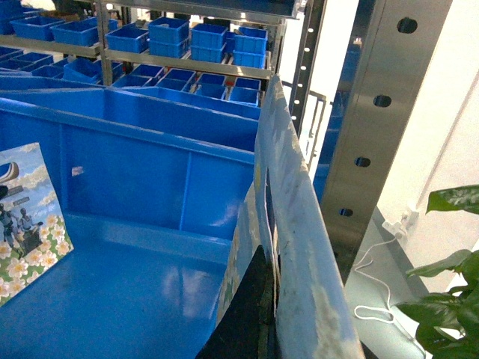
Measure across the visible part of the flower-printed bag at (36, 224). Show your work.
Real span ≈ 16.6 cm
Endpoints: (36, 143), (36, 278)
Span in pixels = 278 - 143 = 135 px
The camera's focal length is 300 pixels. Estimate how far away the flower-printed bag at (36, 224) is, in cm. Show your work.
Depth = focal length * real span / span in pixels = 300 * 16.6 / 135 = 36.9 cm
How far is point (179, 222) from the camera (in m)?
0.450
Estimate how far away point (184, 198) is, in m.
0.434
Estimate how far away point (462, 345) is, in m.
0.881
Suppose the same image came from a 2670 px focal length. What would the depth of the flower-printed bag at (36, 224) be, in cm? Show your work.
Depth = focal length * real span / span in pixels = 2670 * 16.6 / 135 = 328.3 cm
